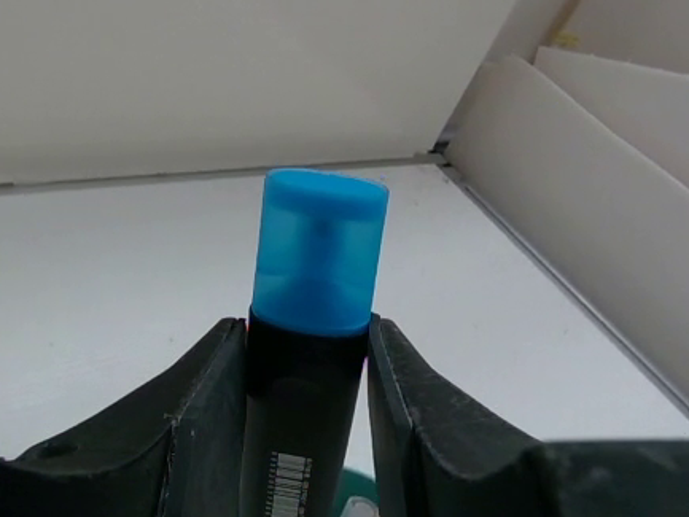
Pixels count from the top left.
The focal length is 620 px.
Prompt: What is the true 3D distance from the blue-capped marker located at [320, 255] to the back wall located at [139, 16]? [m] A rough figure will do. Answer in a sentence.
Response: The vector from the blue-capped marker located at [320, 255] to the back wall located at [139, 16] has a length of 0.40 m.

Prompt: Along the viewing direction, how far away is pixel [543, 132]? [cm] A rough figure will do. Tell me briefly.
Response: Pixel [543, 132] lies at roughly 76 cm from the camera.

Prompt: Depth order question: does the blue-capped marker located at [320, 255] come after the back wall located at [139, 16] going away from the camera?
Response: No

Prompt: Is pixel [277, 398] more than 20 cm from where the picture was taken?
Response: No

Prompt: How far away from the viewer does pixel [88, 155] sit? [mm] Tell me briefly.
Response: Pixel [88, 155] sits 512 mm from the camera.

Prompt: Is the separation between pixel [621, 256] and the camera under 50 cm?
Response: No

